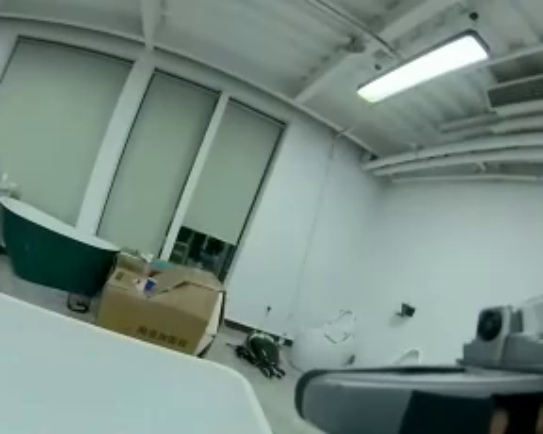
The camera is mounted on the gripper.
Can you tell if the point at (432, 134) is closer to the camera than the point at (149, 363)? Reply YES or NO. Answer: NO.
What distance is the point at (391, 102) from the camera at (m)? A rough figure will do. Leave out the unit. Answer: 3.1
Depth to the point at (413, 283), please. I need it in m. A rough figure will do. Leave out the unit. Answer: 3.0
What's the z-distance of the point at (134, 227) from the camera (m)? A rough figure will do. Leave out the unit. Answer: 3.1
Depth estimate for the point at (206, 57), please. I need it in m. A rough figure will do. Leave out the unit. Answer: 3.1
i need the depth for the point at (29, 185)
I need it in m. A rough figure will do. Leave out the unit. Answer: 2.7
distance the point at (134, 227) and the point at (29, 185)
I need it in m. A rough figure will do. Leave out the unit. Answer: 1.4
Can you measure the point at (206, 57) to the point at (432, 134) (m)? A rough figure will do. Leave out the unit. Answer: 2.6
